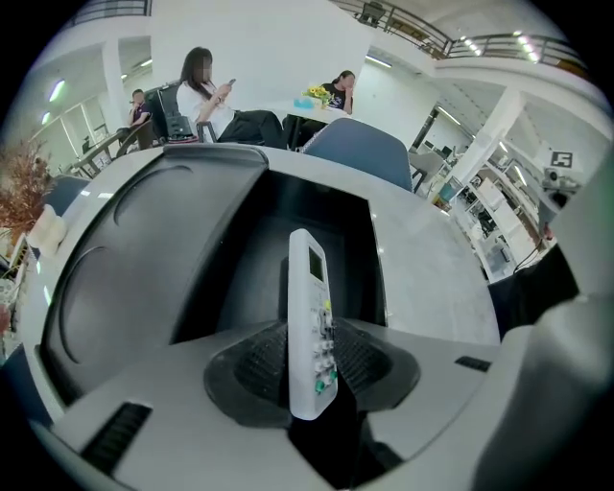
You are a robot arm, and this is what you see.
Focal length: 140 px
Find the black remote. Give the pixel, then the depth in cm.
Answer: This image doesn't seem to have a black remote in it.
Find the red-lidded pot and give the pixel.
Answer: There isn't a red-lidded pot in this view.
Along the viewing direction, how far away is the point at (360, 195) in cm?
Answer: Somewhere near 26.0 cm.
Find a remote and give the pixel.
Answer: (308, 308)
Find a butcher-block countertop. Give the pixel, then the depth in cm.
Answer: I don't see a butcher-block countertop.
